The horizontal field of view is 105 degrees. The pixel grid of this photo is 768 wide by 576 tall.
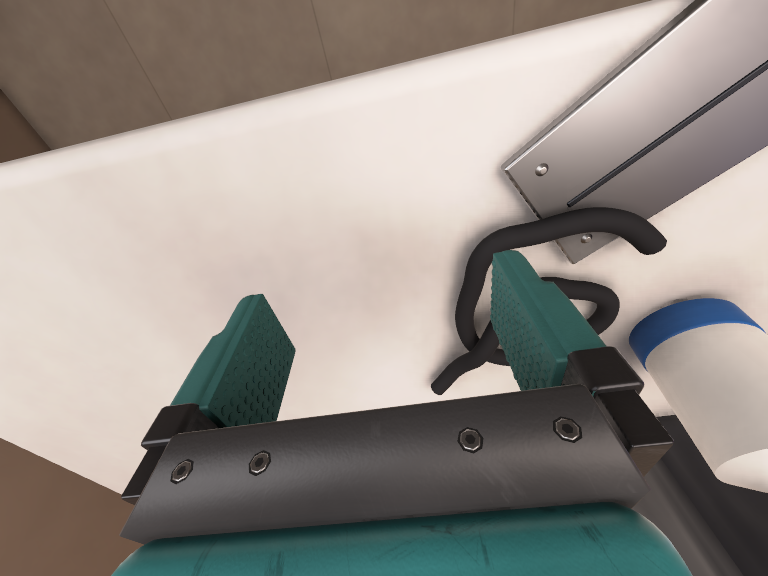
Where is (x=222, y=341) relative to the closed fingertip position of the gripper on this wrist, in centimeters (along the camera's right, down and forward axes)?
(-5.6, 1.0, -2.7)

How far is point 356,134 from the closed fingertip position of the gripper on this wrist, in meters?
0.09

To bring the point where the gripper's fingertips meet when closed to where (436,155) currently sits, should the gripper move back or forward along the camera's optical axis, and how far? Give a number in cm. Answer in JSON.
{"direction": "forward", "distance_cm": 3.1}

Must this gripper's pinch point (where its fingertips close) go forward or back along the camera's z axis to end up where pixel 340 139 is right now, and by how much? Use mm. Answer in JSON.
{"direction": "forward", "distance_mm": 25}

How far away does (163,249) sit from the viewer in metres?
0.20

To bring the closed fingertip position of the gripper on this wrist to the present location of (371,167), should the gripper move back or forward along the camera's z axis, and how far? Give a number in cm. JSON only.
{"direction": "forward", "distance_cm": 3.4}

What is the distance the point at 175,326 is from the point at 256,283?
0.287 feet

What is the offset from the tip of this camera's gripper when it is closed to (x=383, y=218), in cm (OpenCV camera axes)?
(0.1, -5.2, 5.3)

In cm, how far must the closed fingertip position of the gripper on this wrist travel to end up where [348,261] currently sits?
8.1

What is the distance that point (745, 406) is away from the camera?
0.17m

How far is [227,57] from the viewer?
0.80m

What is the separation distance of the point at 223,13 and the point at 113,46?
1.040 ft

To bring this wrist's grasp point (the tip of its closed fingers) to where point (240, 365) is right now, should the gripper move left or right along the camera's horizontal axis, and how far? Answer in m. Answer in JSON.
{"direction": "left", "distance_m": 0.049}

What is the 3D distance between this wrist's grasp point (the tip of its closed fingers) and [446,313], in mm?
117

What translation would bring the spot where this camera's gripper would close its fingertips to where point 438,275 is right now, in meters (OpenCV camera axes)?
(0.040, -0.018, 0.081)

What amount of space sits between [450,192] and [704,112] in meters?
0.12

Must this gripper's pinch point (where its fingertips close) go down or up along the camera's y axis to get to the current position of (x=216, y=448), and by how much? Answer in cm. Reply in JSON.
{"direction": "down", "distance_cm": 2.7}

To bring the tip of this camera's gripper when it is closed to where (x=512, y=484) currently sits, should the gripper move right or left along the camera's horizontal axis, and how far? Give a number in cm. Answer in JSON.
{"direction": "right", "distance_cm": 2.3}

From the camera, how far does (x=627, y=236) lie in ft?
0.56

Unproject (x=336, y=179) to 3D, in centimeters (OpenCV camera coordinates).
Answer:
(-2.7, -6.2, 16.9)
